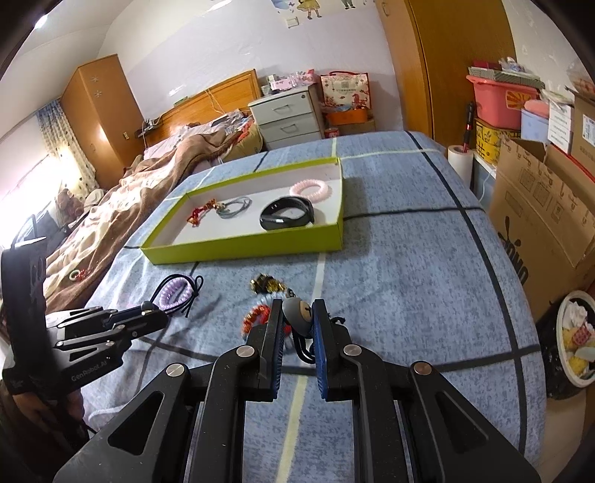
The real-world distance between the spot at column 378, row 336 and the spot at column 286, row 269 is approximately 0.11 m.
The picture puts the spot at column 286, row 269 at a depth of 0.21 m.
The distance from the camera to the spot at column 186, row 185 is 0.51 m.
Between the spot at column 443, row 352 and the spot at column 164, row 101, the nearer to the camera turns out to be the spot at column 443, row 352.
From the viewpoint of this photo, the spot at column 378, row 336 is 0.14 m away.
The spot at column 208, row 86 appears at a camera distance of 1.54 m.
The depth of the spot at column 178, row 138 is 1.61 m.
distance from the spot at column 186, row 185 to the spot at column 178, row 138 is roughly 1.54 m
